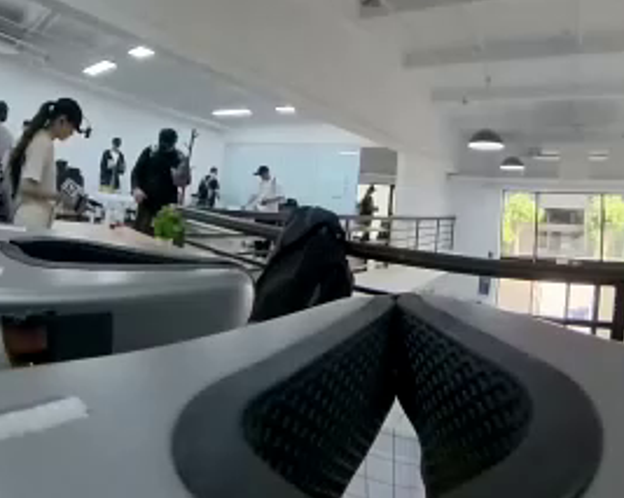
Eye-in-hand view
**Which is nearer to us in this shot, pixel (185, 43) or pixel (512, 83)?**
pixel (185, 43)

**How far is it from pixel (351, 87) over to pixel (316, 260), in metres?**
3.21

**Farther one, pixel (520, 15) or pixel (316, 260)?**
pixel (520, 15)

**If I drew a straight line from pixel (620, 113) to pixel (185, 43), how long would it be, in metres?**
6.18

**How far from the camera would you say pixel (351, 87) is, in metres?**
4.08

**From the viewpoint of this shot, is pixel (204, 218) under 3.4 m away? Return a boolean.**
true

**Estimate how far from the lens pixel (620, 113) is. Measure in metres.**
3.98

